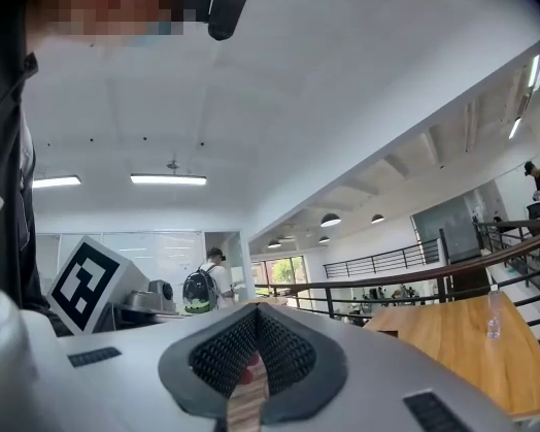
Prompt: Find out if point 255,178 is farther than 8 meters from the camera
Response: no

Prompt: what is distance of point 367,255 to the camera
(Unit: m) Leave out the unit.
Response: 6.71

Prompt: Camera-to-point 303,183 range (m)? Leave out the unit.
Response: 2.25

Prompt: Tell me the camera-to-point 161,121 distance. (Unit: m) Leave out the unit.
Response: 2.14

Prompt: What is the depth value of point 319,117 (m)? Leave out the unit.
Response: 1.97

